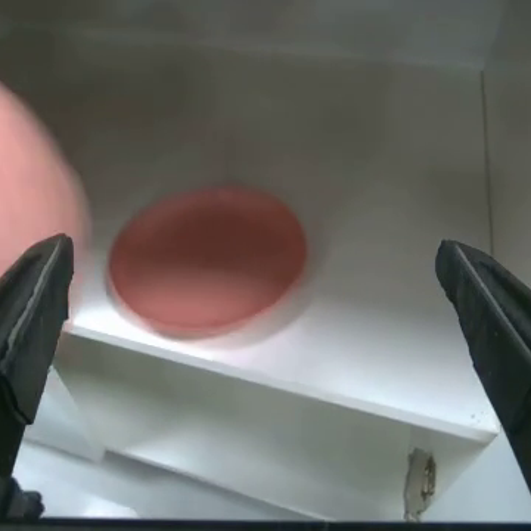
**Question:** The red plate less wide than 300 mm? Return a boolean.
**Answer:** true

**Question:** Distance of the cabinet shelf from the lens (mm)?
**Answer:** 377 mm

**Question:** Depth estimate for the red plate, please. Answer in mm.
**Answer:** 433 mm

